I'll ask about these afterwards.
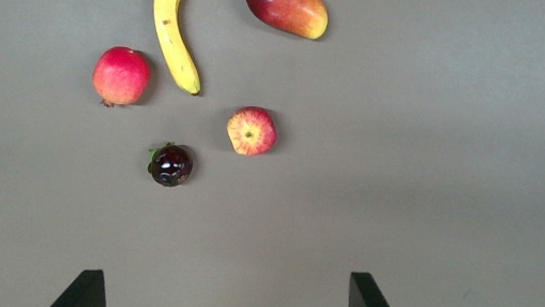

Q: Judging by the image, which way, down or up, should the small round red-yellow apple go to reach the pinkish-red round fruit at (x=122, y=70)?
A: Up.
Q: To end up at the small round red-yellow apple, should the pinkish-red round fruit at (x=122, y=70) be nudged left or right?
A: Right.
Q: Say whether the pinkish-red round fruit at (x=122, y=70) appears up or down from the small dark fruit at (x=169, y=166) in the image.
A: Up.
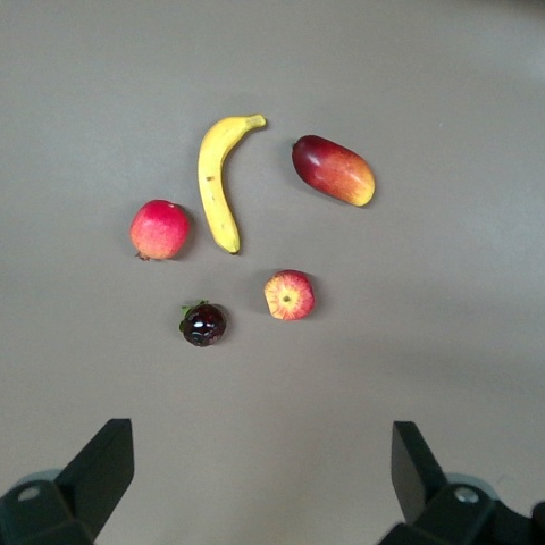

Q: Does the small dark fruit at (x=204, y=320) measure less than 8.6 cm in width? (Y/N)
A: Y.
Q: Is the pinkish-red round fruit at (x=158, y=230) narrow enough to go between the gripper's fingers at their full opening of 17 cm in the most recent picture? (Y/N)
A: Y.
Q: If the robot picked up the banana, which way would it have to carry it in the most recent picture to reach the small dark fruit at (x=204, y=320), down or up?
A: Down.
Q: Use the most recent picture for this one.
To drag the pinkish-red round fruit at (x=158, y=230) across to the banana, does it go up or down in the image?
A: Up.
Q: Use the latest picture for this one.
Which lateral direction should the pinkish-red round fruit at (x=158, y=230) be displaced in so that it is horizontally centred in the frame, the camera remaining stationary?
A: Right.
